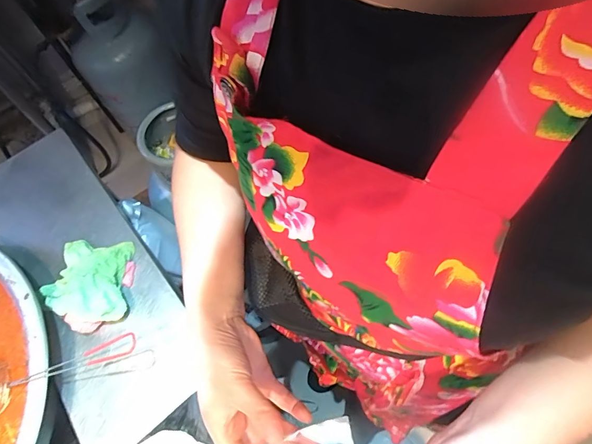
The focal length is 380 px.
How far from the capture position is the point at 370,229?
21.9cm

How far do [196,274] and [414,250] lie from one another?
0.246m

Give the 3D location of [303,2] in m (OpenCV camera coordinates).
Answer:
(0.004, -0.106, 0.183)

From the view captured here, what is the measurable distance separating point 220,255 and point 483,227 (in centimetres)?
25.8

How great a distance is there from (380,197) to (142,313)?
49.3cm

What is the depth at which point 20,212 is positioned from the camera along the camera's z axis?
688 millimetres

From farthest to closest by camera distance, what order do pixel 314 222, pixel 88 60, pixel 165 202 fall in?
pixel 88 60 → pixel 165 202 → pixel 314 222

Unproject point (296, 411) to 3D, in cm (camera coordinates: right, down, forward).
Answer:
(0.0, 17.3, 35.0)

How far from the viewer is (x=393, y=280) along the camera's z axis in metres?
0.228

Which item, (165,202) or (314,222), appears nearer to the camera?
(314,222)

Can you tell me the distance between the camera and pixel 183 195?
419 mm

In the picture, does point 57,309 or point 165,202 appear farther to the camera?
point 165,202

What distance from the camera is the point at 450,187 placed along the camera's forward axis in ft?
0.588

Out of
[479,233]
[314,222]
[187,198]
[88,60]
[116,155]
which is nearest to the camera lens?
[479,233]

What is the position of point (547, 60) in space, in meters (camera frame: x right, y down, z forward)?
(0.091, -0.058, 0.139)

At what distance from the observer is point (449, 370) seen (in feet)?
1.283

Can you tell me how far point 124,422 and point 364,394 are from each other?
1.088 feet

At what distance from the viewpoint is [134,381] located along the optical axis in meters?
0.556

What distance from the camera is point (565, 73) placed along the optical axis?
0.140 meters

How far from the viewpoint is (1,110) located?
1.582m

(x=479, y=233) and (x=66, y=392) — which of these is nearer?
(x=479, y=233)

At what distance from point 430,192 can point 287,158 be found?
0.083 m

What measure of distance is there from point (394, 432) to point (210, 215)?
0.536 meters
